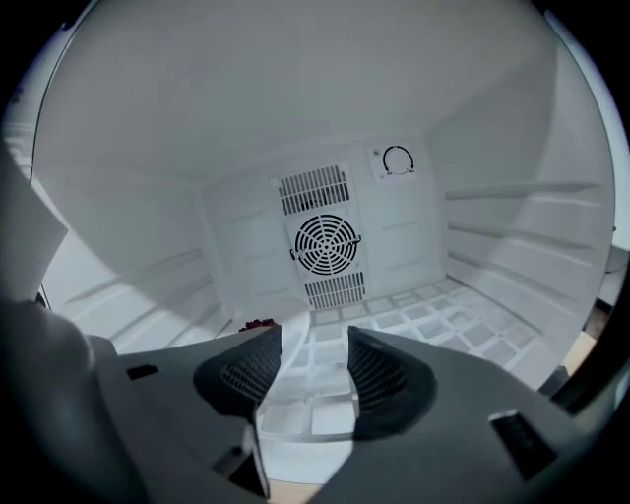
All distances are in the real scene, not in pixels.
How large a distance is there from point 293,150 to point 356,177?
87 mm

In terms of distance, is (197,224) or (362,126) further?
(197,224)

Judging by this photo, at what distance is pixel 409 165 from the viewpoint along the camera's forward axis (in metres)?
0.16

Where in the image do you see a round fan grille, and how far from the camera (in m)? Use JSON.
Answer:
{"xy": [327, 243], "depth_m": 0.190}

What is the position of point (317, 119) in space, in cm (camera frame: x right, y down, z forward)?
(0.3, -13.8, 12.3)

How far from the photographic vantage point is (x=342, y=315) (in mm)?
182

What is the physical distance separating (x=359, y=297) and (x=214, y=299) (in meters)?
0.22

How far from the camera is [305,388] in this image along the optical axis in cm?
9.3

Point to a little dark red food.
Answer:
(258,323)

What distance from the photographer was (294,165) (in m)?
0.17

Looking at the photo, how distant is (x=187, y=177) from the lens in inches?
5.58

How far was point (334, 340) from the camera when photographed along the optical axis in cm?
14.3

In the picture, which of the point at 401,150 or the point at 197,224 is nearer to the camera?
the point at 401,150

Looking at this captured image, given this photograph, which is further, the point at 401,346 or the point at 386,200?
the point at 386,200

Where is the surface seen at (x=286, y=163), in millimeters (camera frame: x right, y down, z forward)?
(-35, -115, 172)

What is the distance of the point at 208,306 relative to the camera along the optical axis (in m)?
0.17

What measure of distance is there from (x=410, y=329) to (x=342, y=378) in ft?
0.28

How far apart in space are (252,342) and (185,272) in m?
0.15

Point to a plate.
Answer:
(286, 346)

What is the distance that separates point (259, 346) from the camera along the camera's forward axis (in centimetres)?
7.5
